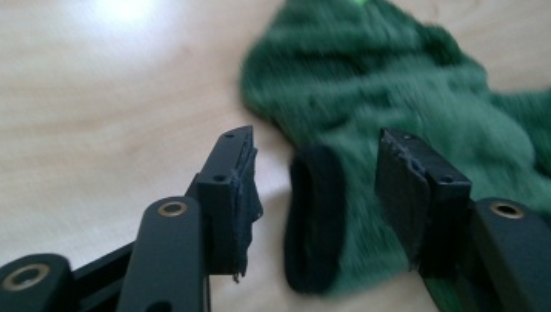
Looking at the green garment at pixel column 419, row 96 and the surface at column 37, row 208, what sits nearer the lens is the surface at column 37, row 208.
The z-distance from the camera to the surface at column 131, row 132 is 5 inches.
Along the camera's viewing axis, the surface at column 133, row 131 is 5 inches out.
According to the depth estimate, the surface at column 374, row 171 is 5 inches from the camera.
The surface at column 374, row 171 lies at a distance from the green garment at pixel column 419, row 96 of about 2 inches.
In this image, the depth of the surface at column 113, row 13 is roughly 6 inches.
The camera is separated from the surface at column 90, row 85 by 6 inches.
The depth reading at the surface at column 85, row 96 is 5 inches.
